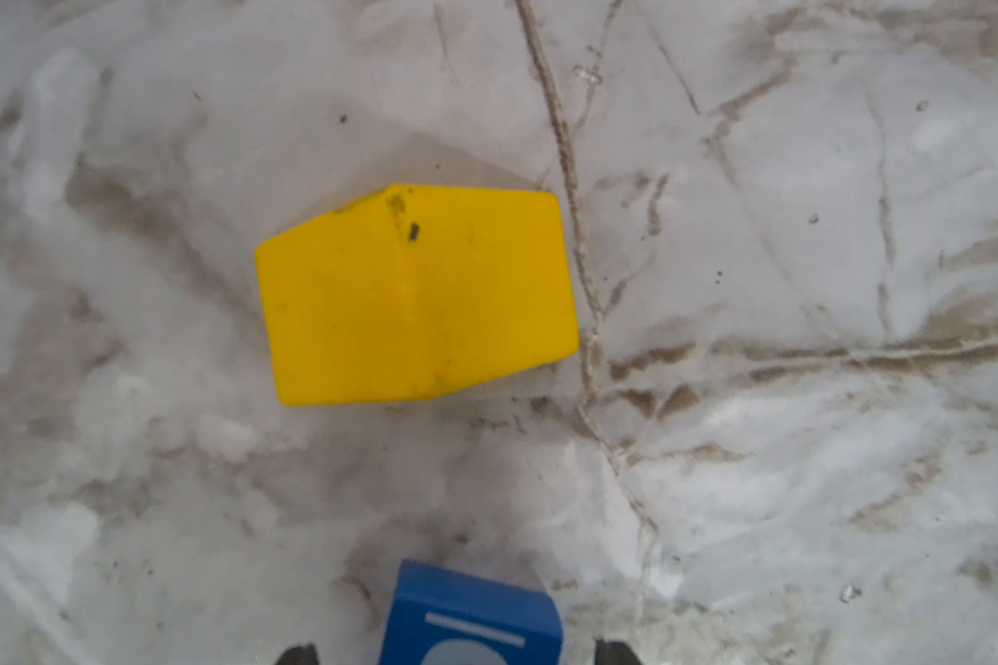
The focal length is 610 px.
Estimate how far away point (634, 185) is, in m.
0.117
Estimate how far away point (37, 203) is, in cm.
11.4
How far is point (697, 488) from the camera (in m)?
0.119
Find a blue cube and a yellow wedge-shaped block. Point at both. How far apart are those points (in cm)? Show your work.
Blue cube: pixel (470, 632), depth ≈ 10.3 cm
Yellow wedge-shaped block: pixel (416, 292), depth ≈ 8.7 cm
Offset in the image plane ≈ 5.3 cm
Depth offset = 10.3 − 8.7 = 1.6 cm
Total distance = √(offset in the image plane² + depth offset²) = √(5.3² + 1.6²) = 5.5 cm
